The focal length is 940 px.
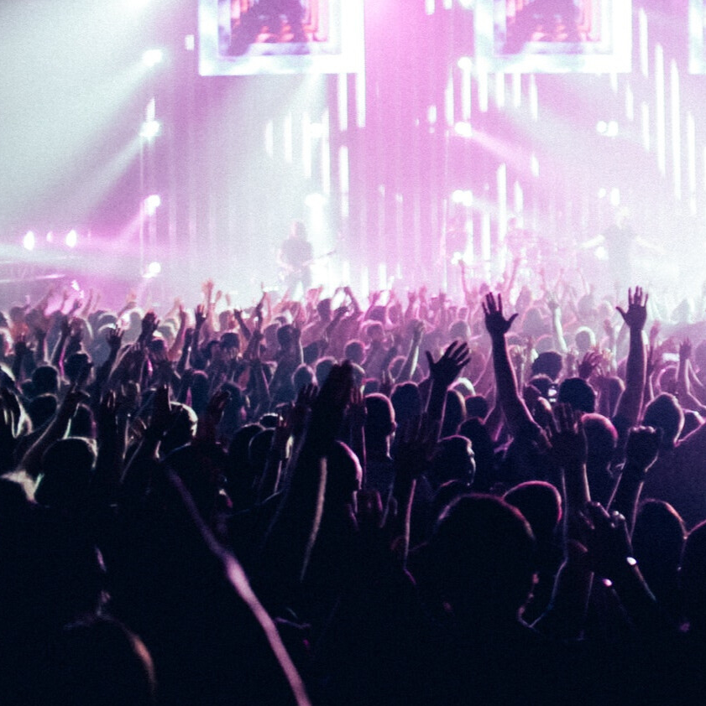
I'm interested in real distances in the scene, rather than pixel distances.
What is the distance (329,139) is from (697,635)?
1279 centimetres

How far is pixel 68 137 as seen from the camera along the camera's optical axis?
43.0 ft

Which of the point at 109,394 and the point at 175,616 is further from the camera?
the point at 109,394

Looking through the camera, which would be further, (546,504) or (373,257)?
(373,257)

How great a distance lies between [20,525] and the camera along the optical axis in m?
2.09

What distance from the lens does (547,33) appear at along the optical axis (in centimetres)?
1073

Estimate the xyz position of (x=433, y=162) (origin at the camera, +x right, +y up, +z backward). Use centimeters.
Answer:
(123, 290, -1396)

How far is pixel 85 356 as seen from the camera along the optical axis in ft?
14.5

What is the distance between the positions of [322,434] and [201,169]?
488 inches

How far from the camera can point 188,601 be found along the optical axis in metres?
1.55

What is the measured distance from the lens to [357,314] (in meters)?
6.22

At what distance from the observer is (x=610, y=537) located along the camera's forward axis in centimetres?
189

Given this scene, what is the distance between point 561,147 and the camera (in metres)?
14.0

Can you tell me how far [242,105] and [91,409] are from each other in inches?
444

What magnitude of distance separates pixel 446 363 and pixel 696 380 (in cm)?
215

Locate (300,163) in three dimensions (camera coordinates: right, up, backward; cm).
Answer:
(-80, 289, -1404)

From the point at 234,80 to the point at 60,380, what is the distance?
401 inches

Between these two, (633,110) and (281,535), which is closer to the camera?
(281,535)

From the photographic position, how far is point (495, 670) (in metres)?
1.61

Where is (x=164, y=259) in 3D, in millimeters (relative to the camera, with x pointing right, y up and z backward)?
(-2791, 1413, -14062)

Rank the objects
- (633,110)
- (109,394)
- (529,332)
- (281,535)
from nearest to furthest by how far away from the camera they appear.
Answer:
1. (281,535)
2. (109,394)
3. (529,332)
4. (633,110)

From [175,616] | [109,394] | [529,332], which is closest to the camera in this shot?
[175,616]

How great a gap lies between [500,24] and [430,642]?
1013cm
